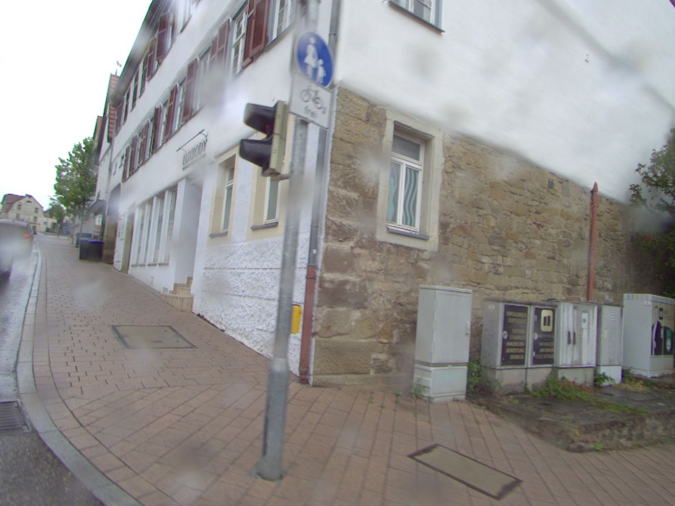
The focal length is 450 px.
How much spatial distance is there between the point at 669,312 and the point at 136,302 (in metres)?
11.5

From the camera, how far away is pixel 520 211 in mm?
8137

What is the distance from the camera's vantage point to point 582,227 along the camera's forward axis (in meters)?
9.58

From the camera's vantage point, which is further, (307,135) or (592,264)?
(592,264)

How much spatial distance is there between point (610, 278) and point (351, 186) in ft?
25.1

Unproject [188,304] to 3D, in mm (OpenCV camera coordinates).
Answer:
(-3196, 1060, 9585)

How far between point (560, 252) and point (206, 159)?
7.62 m

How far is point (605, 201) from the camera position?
10.2 metres

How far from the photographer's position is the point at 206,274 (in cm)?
908

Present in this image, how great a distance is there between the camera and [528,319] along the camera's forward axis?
6.84 meters

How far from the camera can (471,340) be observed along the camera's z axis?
21.2 feet

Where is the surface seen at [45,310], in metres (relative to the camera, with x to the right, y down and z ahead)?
(-5.29, 1.01, 8.07)

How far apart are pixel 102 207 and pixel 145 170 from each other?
1110cm

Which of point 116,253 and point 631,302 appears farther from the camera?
point 116,253

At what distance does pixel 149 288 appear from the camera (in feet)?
42.2

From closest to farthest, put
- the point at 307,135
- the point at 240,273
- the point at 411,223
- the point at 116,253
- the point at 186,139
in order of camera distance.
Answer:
the point at 307,135
the point at 411,223
the point at 240,273
the point at 186,139
the point at 116,253

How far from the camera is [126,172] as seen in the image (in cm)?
1950

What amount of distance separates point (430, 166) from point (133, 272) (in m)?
12.6

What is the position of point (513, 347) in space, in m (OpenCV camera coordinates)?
(2.59, 1.34, 6.64)

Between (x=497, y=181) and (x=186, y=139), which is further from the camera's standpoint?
(x=186, y=139)

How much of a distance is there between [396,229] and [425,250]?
0.53 m

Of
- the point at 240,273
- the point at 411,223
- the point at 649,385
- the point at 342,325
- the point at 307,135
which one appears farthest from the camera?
the point at 649,385

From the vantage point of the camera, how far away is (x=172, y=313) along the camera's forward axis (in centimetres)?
931
